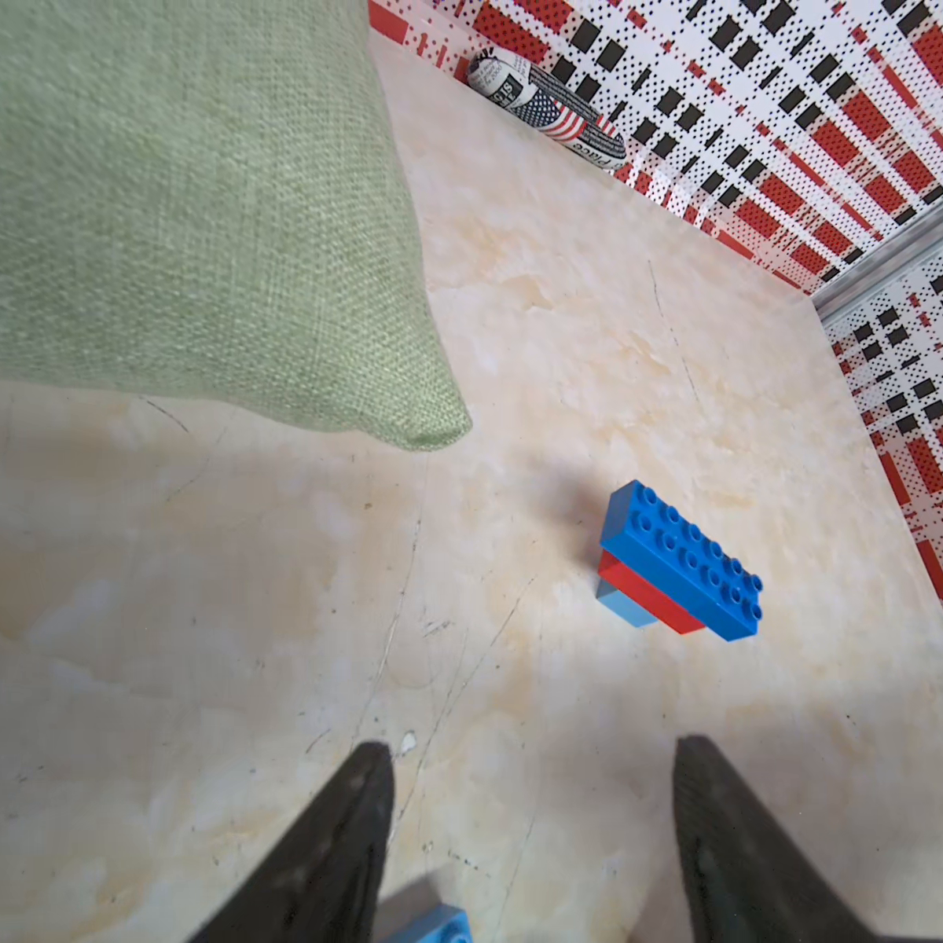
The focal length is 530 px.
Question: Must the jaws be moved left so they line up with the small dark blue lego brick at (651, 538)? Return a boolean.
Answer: False

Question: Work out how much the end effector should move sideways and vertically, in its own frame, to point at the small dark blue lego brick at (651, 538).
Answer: 0.059 metres right and 0.058 metres down

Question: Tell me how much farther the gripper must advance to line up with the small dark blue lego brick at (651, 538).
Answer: ~0.153 metres

